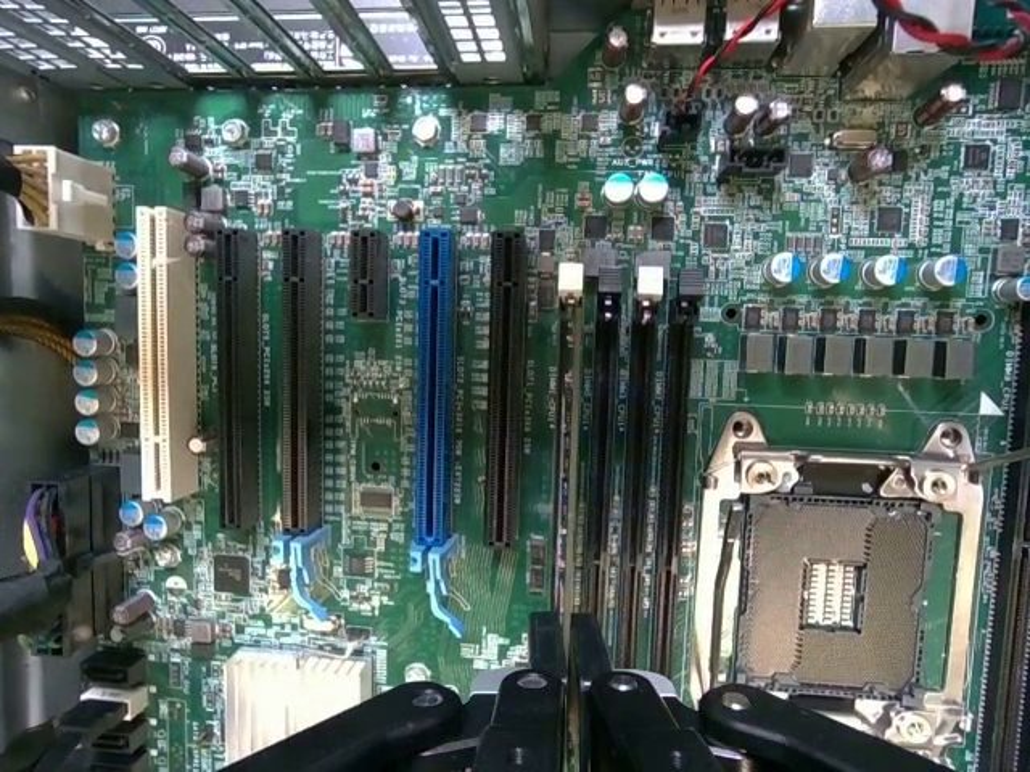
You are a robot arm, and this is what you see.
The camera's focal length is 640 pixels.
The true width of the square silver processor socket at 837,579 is 48 mm.
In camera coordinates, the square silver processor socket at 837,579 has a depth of 182 mm.
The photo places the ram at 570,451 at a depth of 185 mm.
